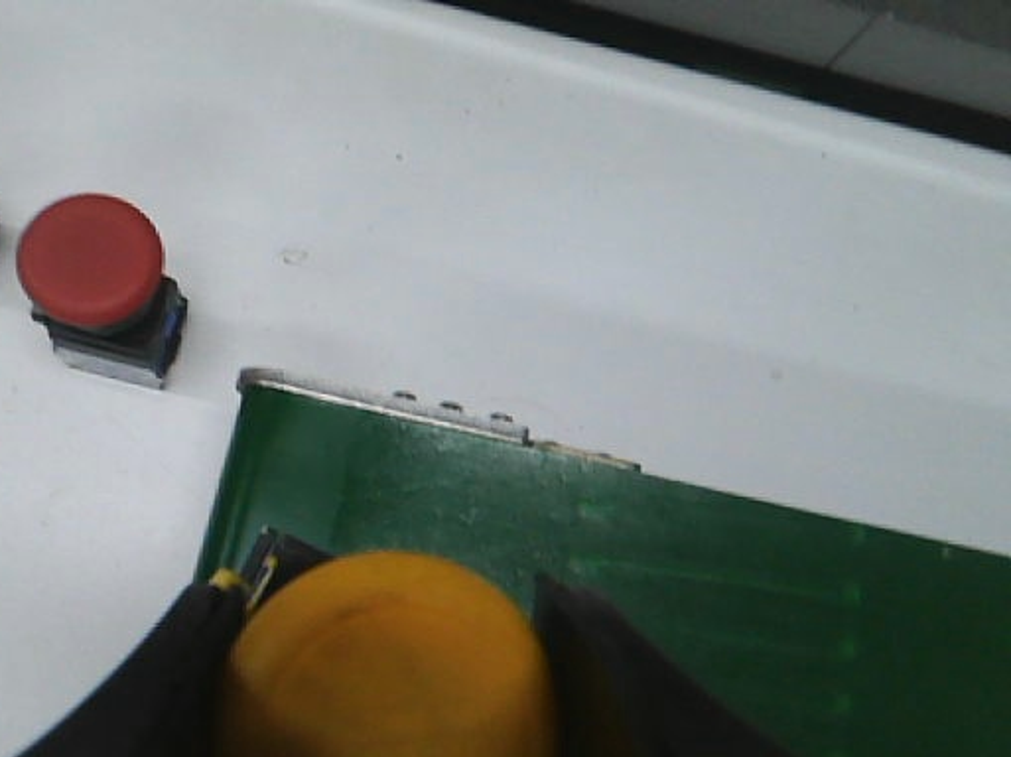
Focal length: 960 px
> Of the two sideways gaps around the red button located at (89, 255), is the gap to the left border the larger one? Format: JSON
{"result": "no"}
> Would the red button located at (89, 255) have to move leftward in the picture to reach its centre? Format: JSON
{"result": "no"}
